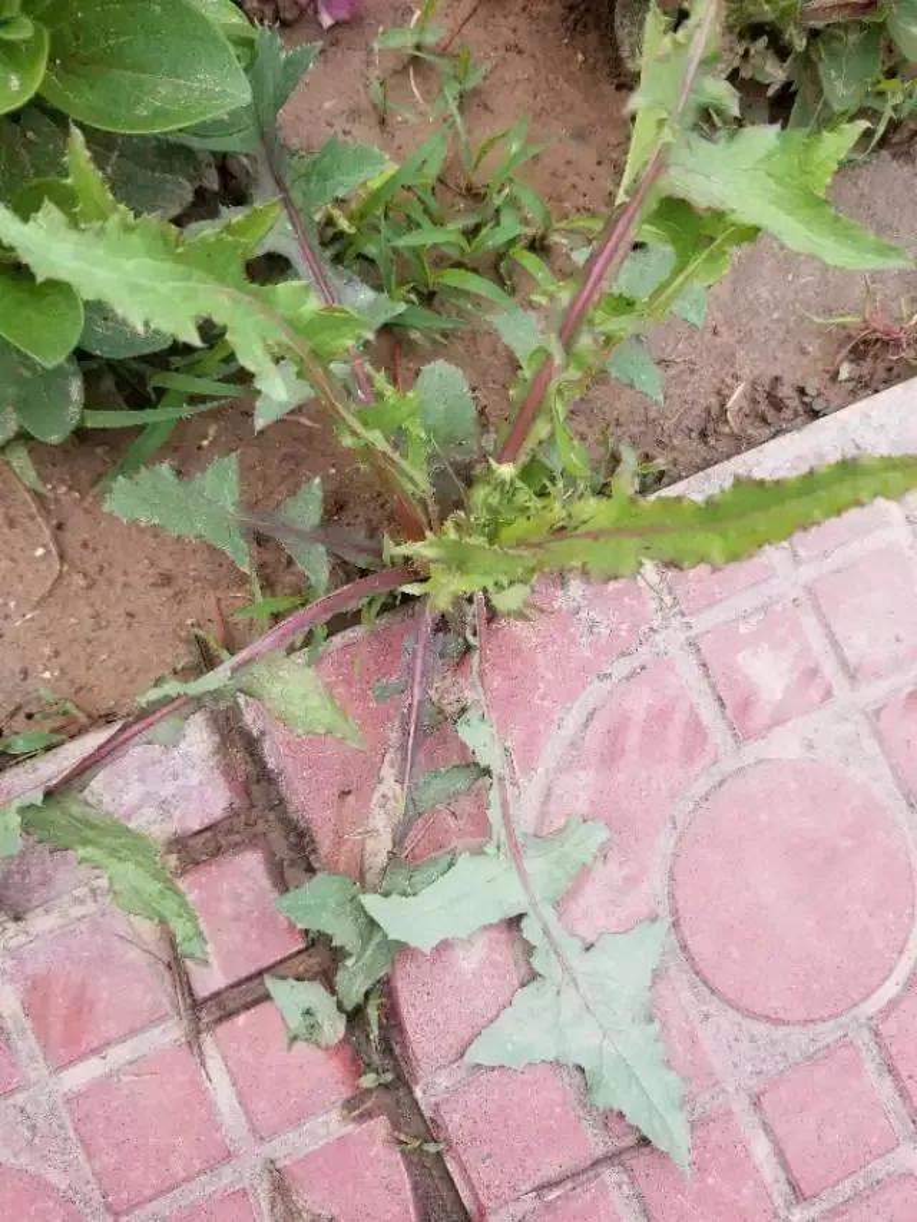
Whats the length of the plant stem at (235, 665)
Around 15.3 centimeters, longest side.
What's the actual width across the young leaf at (595, 1026)?
Approximately 7.6 centimeters.
How far does the plant stem at (235, 665) lie from the point of view of this shot?
The depth is 60.2 centimeters.
How far into the scene is the young leaf at (595, 1026), counting from the camera?
Approximately 63.2 centimeters.
